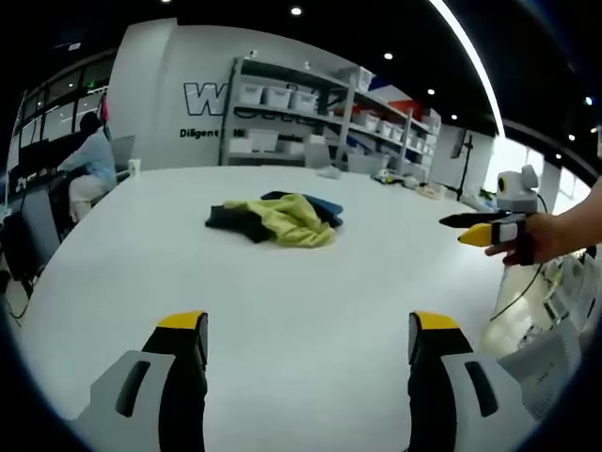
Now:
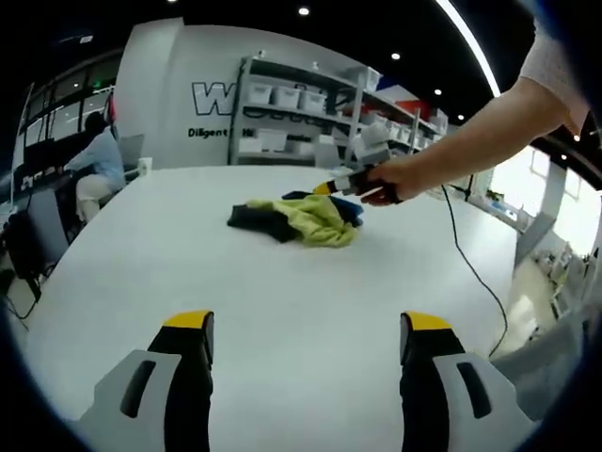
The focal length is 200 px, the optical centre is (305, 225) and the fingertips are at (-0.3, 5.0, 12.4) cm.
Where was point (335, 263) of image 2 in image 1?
[311, 263]
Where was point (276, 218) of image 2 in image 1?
[250, 219]
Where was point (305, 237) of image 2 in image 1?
[278, 238]
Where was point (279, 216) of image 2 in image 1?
[253, 216]
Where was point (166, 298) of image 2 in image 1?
[152, 299]
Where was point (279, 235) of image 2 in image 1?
[254, 236]
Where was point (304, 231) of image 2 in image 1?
[277, 231]
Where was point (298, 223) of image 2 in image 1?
[272, 223]
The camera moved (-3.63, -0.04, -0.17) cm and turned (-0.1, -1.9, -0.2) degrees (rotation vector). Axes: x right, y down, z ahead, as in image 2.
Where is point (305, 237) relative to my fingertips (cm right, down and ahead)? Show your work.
Same point in image 1: (278, 238)
Lens distortion: small
Corrected for the turn = (278, 238) rotated by (0.1, 1.9, 0.2) degrees = (285, 238)
Shift in x = 285 − 305 = -20 px
Pixels from centre = 285 − 305 = -20 px
Depth = (focal length × move right − pixels from centre × move ahead) / shift = (200 × (-3.63) − (-20) × (-0.17)) / (-20) = (-726 − 3.4) / (-20) = -729.4 / (-20) = 36.5 cm
Right of the camera = (x − centre x) × depth / focal length = (305 − 305) × 36.5 / 200 = 0.0 cm
Down from the camera = (y − centre y) × depth / focal length = (237 − 225) × 36.5 / 200 = 2.2 cm
From the fingertips = (right, down, depth) − fingertips = (0.0, 2.2, 36.5) − (-0.3, 5.0, 12.4) = (0.3, -2.8, 24.1) cm
Between the fingers? no
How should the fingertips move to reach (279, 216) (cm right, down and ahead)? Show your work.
Same point in image 1: (253, 216)
Lens distortion: too large to triangulate
Depth by eye ≈ 37.6 cm
Right of the camera = (x − centre x) × depth / focal length = (279 − 305) × 37.6 / 200 = -4.9 cm
Down from the camera = (y − centre y) × depth / focal length = (216 − 225) × 37.6 / 200 = -1.7 cm
From the fingertips = (right, down, depth) − fingertips = (-4.9, -1.7, 37.6) − (-0.3, 5.0, 12.4) = (-4.6, -6.7, 25.2) cm
Between the fingers? no
